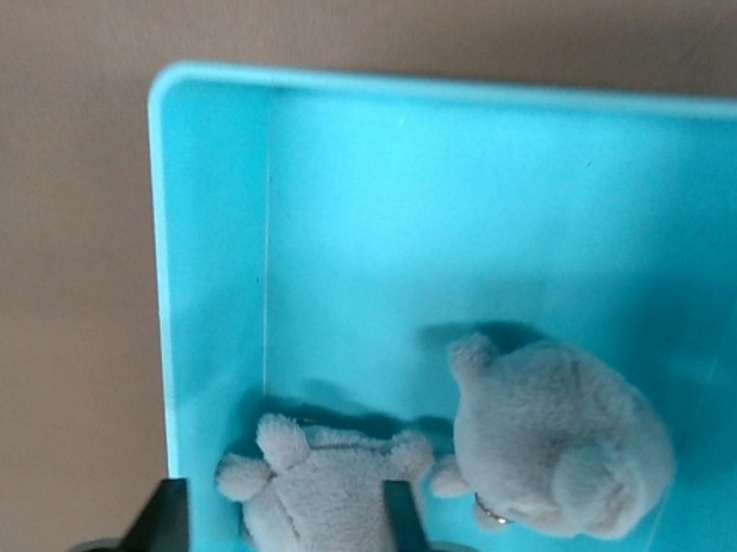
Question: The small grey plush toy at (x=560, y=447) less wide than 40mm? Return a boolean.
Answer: False

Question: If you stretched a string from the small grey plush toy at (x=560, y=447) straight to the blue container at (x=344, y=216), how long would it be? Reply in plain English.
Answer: The Euclidean distance from the small grey plush toy at (x=560, y=447) to the blue container at (x=344, y=216) measures 138mm.

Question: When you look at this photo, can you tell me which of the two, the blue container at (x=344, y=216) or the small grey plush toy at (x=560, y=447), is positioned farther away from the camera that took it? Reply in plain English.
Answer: For the blue container at (x=344, y=216) versus the small grey plush toy at (x=560, y=447), the deeper object is the blue container.

